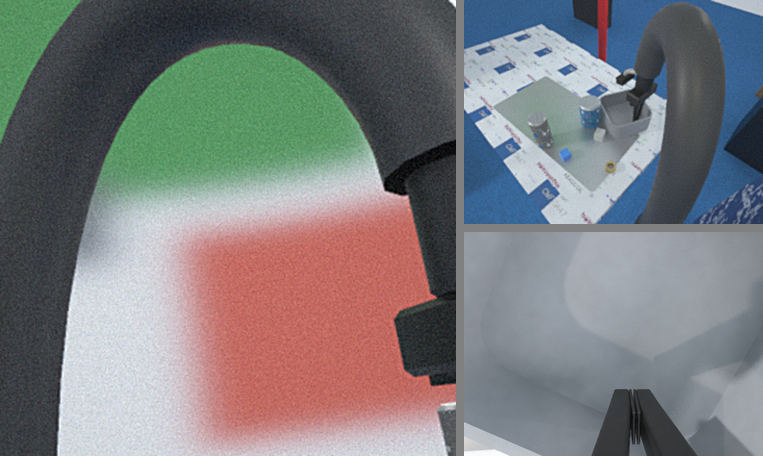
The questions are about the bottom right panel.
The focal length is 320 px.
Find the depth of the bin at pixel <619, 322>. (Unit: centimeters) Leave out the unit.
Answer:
19
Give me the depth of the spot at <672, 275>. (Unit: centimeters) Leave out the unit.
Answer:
18
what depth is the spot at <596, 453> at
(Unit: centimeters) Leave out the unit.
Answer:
10
